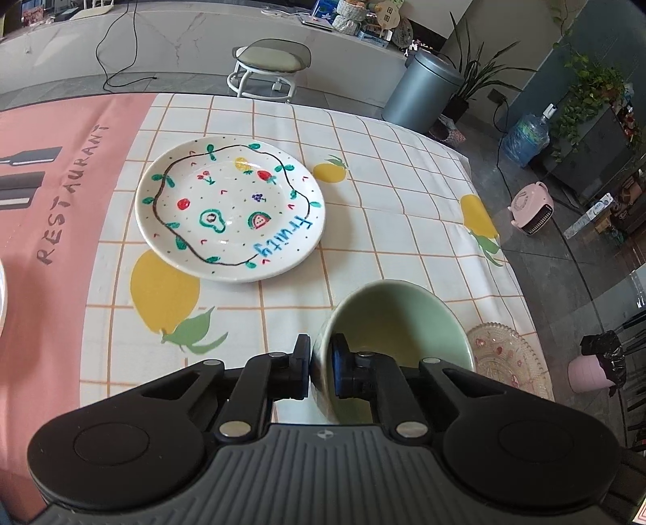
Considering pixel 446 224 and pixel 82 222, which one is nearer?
pixel 82 222

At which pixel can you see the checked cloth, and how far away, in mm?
[403,194], 298 mm

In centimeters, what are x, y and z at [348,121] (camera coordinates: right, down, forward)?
(3.0, -18.5, 34.3)

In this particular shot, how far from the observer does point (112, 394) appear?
4.90 inches

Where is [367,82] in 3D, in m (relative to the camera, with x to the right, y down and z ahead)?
(0.194, -0.846, 1.160)

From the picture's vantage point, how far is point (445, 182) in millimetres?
348

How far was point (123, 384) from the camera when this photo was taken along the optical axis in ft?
0.427

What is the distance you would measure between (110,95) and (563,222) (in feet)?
7.944

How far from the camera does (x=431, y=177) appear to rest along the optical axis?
13.40 inches

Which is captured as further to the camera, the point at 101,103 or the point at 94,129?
the point at 101,103

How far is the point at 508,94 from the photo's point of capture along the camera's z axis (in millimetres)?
1489

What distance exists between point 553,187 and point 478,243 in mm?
2426

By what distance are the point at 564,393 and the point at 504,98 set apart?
5.893 ft

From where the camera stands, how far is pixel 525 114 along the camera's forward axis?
1589mm

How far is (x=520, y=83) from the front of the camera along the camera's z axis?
4.575 ft

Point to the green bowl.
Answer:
(397, 323)

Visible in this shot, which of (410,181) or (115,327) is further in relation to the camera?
(410,181)

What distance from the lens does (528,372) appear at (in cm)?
23.2

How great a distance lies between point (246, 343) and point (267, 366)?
8.0cm
